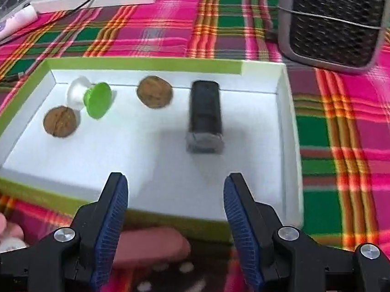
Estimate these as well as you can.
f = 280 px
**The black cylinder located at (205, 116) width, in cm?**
2.4 cm

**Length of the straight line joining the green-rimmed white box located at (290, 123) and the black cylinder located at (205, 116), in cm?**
6.3 cm

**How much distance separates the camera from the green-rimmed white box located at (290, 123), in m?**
0.187 m

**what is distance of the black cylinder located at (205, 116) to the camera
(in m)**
0.211 m

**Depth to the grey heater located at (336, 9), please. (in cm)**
21.8 cm

